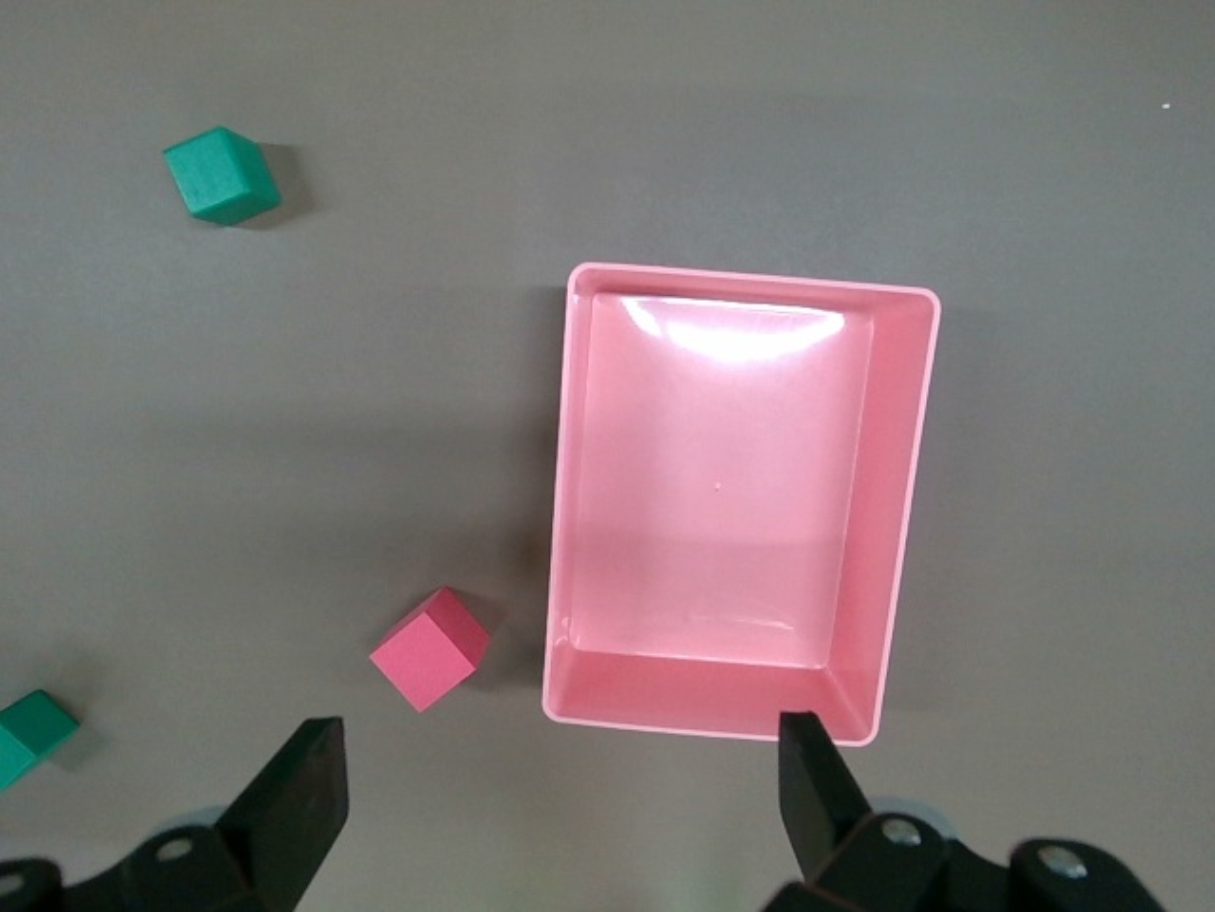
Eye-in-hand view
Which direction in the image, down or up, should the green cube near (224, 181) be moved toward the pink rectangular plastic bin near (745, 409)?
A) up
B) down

B)

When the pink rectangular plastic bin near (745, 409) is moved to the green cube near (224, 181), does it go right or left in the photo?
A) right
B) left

B)

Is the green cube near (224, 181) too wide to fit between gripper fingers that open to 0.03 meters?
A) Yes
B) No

A)

